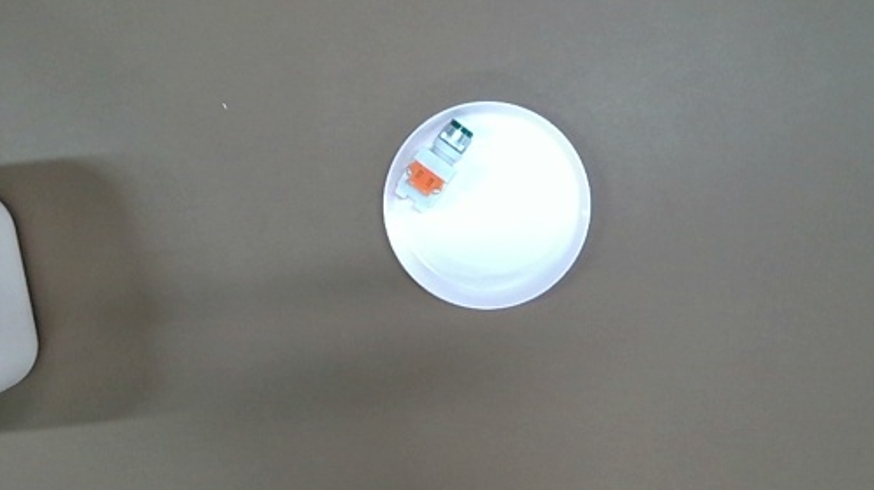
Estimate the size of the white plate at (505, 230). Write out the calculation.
Real size ≈ 18.5 cm
Edge pixels: (486, 102), (486, 308)
Apparent size = 308 - 102 = 206 px
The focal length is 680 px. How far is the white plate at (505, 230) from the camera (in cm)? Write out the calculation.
Depth = focal length * real size / apparent size = 680 * 18.5 / 206 = 61.1 cm
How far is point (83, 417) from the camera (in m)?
0.667
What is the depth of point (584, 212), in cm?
60.2
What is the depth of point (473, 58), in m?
0.603
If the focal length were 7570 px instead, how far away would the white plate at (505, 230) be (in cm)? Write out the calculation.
Depth = focal length * real size / apparent size = 7570 * 18.5 / 206 = 679.8 cm
